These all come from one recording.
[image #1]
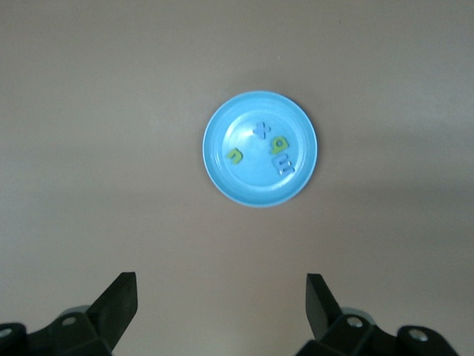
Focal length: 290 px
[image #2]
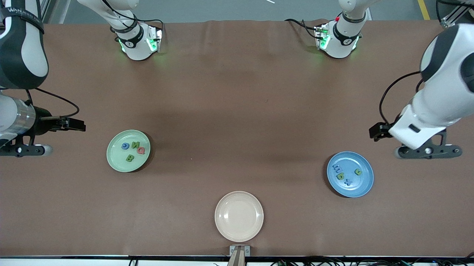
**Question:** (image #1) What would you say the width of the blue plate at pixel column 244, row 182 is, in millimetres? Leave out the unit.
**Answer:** 201

